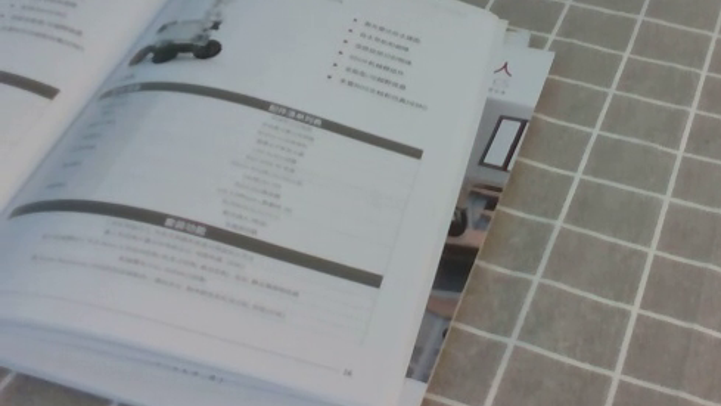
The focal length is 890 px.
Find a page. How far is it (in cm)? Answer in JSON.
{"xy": [241, 210], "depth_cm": 40.6}
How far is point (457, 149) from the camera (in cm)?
46.5
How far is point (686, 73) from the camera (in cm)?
53.9
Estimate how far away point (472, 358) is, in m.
0.394
